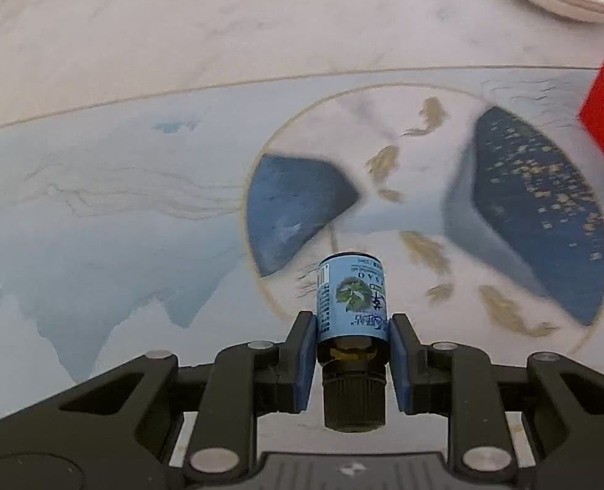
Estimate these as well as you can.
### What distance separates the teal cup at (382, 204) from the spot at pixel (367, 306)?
I can't answer that: there isn't a teal cup in the photo.

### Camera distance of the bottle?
Around 0.148 meters

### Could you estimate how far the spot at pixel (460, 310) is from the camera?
Around 0.248 meters

